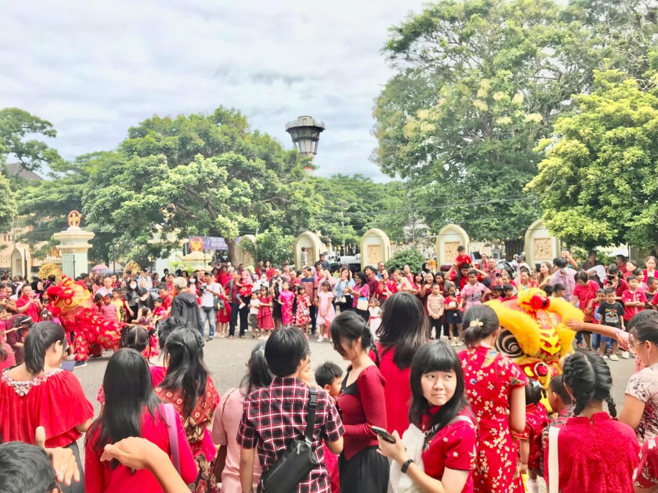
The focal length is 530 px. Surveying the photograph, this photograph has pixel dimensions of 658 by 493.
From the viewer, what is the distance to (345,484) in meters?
2.76

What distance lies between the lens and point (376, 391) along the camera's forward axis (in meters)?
2.72

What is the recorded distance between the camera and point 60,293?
928cm

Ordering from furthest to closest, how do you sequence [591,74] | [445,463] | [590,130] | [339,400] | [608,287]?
[591,74], [590,130], [608,287], [339,400], [445,463]

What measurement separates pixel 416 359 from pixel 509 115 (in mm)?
25090

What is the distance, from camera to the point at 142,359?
233cm

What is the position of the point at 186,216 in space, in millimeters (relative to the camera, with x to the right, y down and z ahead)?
(-6929, -1486, 25625)

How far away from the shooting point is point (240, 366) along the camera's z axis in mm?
9258

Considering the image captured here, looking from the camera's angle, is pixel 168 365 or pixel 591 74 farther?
pixel 591 74

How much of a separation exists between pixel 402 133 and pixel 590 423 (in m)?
27.3

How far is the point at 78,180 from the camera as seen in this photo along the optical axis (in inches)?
1258

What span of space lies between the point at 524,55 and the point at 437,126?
5074mm

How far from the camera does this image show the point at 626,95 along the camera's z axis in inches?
666

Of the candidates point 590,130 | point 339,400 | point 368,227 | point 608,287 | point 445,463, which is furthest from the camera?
point 368,227

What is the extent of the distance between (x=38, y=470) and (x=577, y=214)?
18045 millimetres

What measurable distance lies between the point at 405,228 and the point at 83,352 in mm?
21913

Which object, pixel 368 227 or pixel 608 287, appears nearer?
pixel 608 287

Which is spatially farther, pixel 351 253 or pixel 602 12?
pixel 351 253

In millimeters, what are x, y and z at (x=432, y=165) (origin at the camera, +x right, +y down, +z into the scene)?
(5437, -4225, 27578)

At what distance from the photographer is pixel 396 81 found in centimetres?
2969

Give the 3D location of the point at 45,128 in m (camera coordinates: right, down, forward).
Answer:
(-20.38, -8.52, 37.81)

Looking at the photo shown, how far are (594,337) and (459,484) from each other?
8.02 m

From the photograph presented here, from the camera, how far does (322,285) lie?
12008 millimetres
